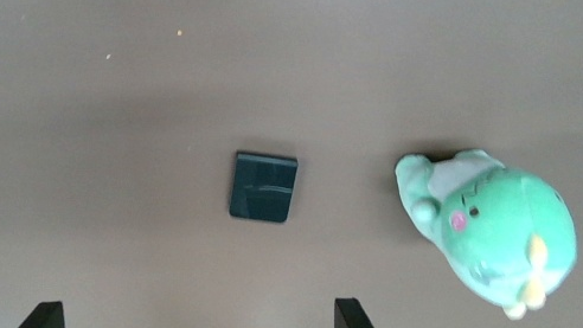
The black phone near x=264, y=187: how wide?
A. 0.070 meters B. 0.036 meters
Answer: A. 0.070 meters
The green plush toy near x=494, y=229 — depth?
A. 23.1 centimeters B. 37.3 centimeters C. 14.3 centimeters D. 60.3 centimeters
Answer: B. 37.3 centimeters
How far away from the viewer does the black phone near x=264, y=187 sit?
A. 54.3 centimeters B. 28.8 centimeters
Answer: A. 54.3 centimeters
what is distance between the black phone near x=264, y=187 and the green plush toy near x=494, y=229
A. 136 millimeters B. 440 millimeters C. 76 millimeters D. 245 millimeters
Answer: D. 245 millimeters
